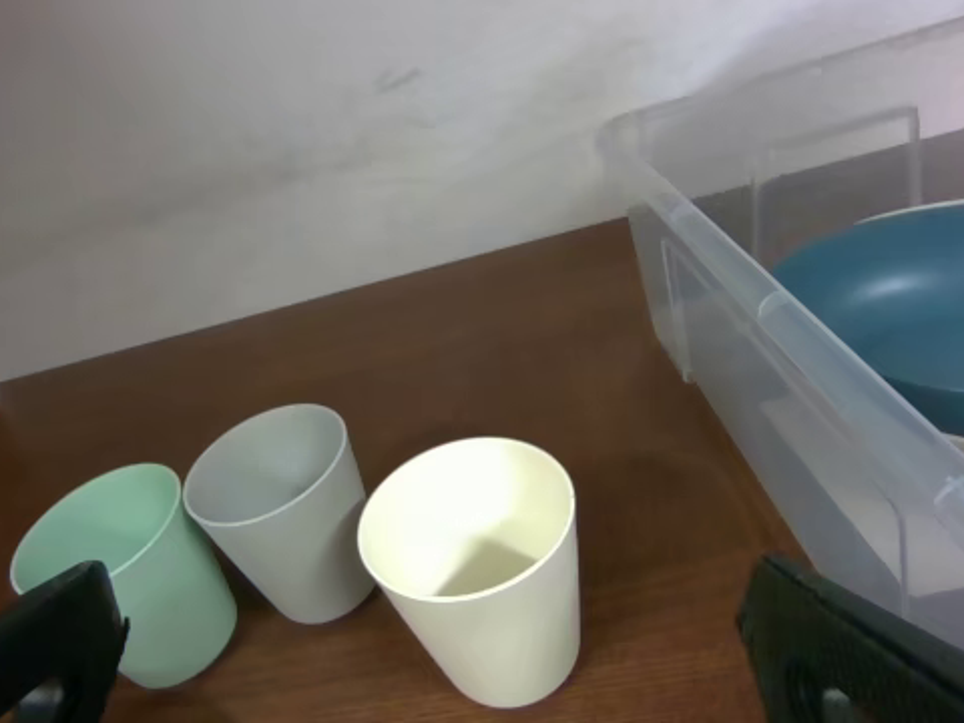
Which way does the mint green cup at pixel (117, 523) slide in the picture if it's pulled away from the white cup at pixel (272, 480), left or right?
left

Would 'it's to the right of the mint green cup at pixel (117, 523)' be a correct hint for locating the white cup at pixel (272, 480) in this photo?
yes

